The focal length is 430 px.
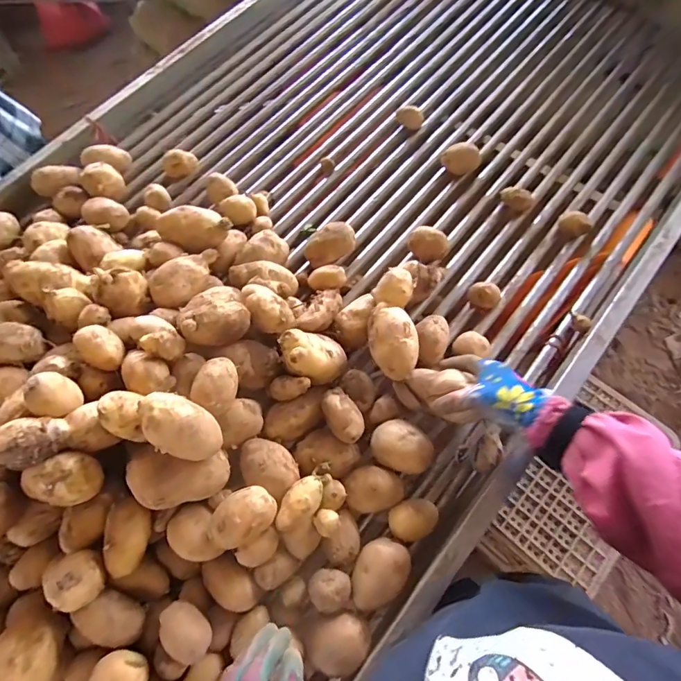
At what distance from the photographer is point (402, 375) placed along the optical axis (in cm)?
56.9

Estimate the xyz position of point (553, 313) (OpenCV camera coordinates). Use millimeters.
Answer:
(347, -45, 710)

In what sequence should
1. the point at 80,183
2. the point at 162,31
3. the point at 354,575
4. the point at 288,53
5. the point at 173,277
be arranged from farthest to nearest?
the point at 162,31 > the point at 288,53 > the point at 80,183 > the point at 173,277 > the point at 354,575

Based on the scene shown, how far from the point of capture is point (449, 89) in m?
0.927

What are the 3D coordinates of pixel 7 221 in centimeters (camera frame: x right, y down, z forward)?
(-59.9, -21.4, 78.2)

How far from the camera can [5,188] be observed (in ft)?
2.663

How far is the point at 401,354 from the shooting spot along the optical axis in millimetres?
572

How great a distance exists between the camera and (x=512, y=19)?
105.3cm

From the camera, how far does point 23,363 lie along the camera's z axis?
575 millimetres

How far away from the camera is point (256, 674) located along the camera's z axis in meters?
0.376

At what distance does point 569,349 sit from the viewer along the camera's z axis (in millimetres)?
672

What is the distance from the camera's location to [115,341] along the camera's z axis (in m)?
0.558

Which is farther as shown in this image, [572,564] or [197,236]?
[572,564]

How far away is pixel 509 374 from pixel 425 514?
203 mm

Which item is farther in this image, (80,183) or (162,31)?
(162,31)

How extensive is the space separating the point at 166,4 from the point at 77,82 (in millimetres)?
594

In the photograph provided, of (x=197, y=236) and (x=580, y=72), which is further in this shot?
(x=580, y=72)

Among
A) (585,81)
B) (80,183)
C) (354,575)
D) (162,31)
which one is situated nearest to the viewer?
(354,575)

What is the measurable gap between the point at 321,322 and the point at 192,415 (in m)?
0.231

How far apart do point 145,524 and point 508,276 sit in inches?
25.52

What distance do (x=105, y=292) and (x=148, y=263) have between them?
10.7 cm

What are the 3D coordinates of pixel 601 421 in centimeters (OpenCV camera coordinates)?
(25.7, 8.0, 42.8)

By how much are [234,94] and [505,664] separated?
45.12 inches
